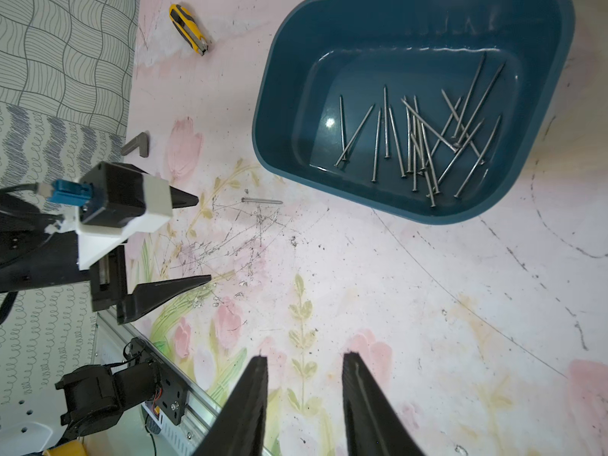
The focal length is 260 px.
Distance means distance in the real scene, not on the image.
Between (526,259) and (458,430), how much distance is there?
0.153 metres

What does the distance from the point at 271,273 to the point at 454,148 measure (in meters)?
0.252

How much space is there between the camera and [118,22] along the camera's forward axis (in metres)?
0.596

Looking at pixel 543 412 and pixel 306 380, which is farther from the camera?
pixel 306 380

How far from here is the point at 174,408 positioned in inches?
17.61

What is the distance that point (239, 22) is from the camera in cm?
39.7

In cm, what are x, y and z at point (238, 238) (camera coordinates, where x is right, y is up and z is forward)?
(-10.0, -1.5, 39.0)

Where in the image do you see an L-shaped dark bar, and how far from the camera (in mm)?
(136, 144), 560 mm

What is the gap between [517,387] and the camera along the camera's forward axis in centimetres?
21.1

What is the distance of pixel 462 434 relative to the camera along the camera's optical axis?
0.758 ft

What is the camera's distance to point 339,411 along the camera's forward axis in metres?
0.296

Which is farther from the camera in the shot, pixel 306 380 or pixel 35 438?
pixel 35 438

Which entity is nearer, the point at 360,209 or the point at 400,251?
the point at 400,251

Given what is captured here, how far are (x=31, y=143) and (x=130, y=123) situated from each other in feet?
0.600

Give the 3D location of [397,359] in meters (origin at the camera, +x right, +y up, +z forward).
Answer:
(0.095, -0.124, 0.262)

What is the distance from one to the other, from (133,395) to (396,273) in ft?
1.613

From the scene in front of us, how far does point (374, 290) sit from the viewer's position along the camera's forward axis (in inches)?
10.83

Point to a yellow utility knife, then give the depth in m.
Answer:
(189, 29), 0.446 m

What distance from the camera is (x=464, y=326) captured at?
23.1 centimetres
